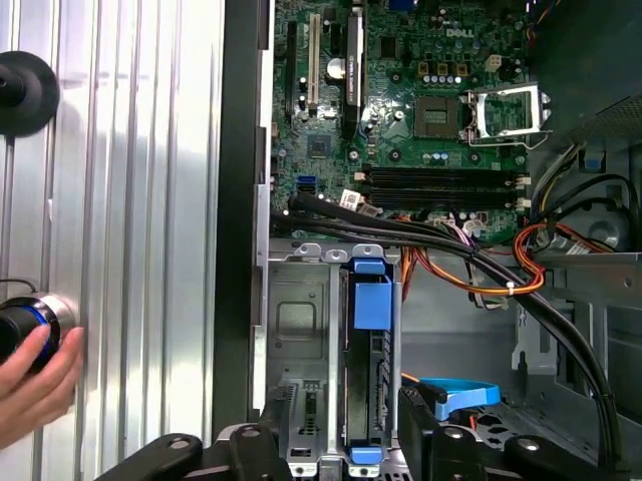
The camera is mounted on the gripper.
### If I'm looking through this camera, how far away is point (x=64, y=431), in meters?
0.375

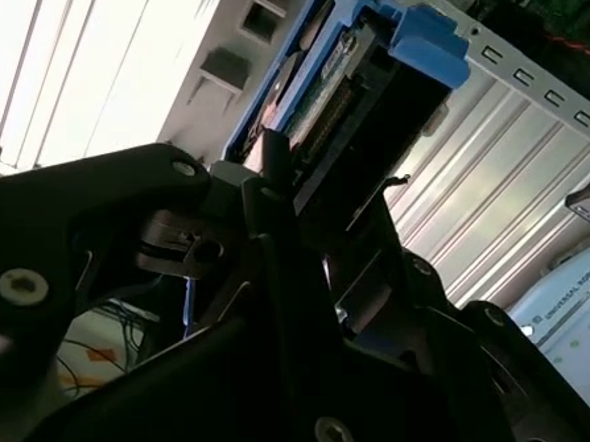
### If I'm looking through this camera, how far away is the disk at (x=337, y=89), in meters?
0.139

